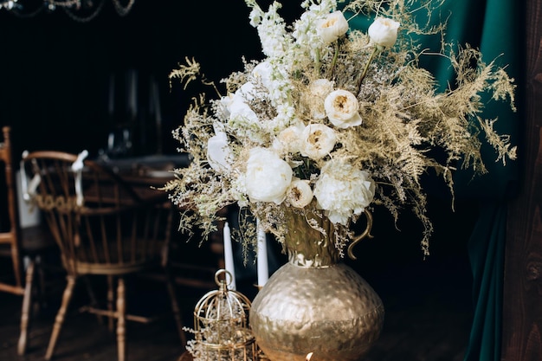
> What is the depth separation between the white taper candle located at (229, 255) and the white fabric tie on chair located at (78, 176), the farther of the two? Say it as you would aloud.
One hundred twenty-eight centimetres.
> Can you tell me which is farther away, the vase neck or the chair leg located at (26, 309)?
The chair leg.
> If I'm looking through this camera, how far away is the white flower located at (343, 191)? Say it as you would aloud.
One hundred ninety-three centimetres.
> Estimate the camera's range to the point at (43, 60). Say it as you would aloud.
Four hundred sixty-six centimetres.
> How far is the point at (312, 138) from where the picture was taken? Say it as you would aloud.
One hundred ninety-three centimetres.
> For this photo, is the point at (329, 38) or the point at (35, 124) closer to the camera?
The point at (329, 38).
